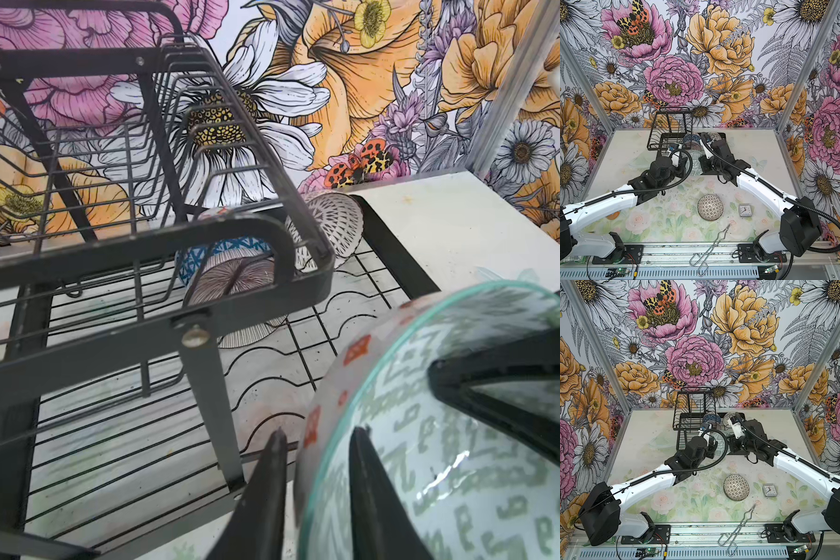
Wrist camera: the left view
Is the green-maze bowl at (488, 495) on the gripper's right or left side?

Right.

how far forward must the claw go to be level with the green-maze bowl at (488, 495)
[cm]

1.5 cm.

